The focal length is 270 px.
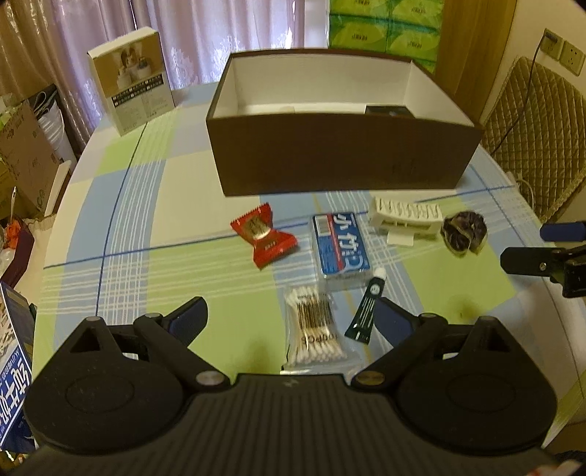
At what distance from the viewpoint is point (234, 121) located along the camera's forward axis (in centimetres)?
25.9

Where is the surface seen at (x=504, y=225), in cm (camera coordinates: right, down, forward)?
(32.9, -1.2, 32.5)

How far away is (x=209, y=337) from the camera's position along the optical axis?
24.8 centimetres

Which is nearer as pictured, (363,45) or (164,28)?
(363,45)

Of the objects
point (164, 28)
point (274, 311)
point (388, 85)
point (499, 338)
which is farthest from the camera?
point (164, 28)

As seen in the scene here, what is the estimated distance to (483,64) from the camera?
2.048ft

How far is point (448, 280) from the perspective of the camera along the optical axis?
11.02 inches

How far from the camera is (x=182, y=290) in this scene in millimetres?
278

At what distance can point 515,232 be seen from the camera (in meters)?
0.317

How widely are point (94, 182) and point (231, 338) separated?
14.27 inches

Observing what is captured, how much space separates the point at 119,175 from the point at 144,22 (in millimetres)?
1125

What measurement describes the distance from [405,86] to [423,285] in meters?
0.403

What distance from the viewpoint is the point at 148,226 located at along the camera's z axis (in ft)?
1.069

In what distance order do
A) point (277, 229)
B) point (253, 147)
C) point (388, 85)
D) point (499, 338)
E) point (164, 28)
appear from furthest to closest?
point (164, 28)
point (388, 85)
point (277, 229)
point (253, 147)
point (499, 338)

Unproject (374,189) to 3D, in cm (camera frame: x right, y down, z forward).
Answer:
(11.4, -6.0, 35.8)

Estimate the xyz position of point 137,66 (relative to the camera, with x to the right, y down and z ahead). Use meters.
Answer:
(-0.283, -0.308, 0.374)

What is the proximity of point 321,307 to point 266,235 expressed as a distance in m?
0.097

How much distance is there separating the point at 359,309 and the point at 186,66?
1451mm

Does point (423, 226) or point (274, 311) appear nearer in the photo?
point (274, 311)

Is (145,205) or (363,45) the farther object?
(363,45)

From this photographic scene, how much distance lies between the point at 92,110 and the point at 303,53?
1.393m

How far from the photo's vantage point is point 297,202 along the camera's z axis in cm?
34.8

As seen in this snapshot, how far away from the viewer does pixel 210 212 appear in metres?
0.340
